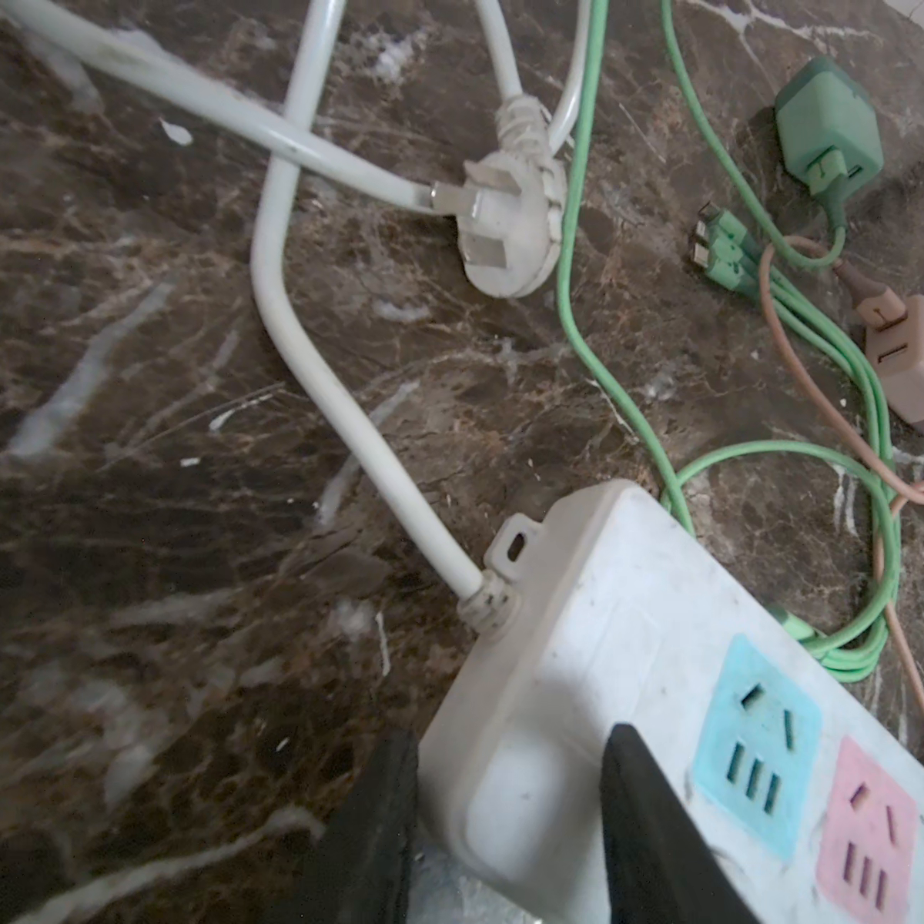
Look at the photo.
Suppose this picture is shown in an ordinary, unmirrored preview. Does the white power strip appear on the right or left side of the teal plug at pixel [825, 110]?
Left.
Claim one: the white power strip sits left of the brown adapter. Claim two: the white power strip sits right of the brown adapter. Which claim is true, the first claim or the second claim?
The first claim.
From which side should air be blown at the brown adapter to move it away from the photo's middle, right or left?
Left.
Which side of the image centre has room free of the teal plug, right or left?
Left.
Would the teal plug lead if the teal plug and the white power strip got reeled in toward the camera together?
No.
